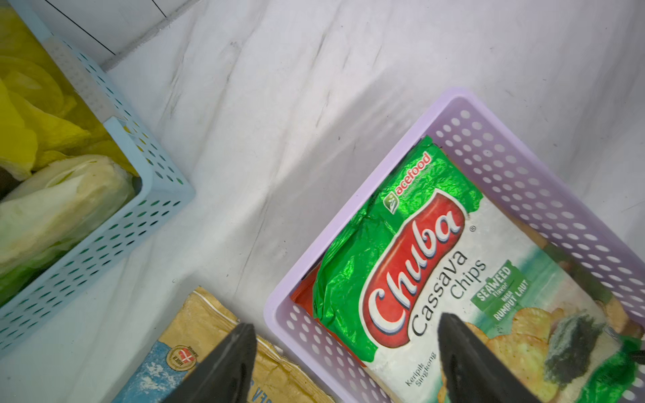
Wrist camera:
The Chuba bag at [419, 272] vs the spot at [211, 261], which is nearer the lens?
The Chuba bag at [419, 272] is closer.
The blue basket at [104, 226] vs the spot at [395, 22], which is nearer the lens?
The blue basket at [104, 226] is closer.
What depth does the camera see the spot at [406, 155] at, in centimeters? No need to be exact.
The spot at [406, 155] sits about 20 cm away.
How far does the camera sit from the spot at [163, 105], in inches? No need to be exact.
The spot at [163, 105] sits about 10 in away.
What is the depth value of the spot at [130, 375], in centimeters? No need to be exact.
Around 24 cm.
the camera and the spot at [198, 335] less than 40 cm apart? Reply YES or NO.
YES
